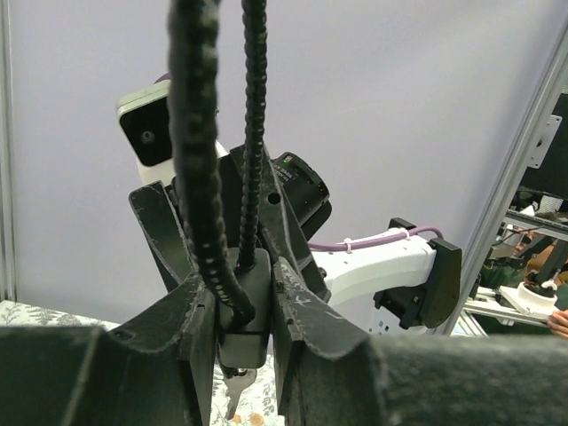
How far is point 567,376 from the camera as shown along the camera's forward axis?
3.4 centimetres

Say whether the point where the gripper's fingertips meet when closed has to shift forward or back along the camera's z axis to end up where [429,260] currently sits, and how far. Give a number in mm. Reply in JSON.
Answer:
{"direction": "forward", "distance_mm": 328}

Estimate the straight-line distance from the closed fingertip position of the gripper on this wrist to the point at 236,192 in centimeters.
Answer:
7.7

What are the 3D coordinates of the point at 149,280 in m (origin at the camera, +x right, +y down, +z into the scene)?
(-0.319, 0.159, 0.877)

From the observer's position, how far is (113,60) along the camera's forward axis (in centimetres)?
71.8

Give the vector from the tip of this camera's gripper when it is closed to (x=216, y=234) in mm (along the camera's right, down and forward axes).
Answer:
(3, -16, -78)

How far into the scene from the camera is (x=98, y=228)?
0.833 m

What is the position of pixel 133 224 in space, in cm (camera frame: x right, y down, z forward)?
(-33.9, 2.7, 83.0)

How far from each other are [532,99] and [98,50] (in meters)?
0.828

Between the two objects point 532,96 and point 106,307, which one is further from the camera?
point 106,307

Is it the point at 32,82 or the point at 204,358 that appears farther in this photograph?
the point at 32,82

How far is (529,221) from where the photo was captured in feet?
3.211

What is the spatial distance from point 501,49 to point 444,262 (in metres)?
0.473

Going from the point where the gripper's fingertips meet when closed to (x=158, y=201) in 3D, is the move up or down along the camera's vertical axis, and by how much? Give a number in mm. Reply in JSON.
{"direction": "up", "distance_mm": 27}

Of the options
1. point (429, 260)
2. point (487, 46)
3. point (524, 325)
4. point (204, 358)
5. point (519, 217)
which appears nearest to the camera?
point (204, 358)

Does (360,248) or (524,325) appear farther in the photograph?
(524,325)

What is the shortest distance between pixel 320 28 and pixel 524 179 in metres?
0.592

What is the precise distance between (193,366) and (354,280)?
362mm

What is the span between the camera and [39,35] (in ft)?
2.296

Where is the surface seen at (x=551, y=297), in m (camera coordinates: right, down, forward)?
(0.899, 0.287, 1.360)

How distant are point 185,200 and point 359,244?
0.398m

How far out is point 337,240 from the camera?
2.750ft

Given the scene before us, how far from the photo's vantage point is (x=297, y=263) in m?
0.218

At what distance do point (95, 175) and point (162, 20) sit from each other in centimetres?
34.6

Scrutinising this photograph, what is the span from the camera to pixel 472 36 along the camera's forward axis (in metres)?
0.713

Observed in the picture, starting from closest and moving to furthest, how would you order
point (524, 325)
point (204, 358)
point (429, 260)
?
point (204, 358) → point (429, 260) → point (524, 325)

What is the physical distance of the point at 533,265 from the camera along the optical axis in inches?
55.84
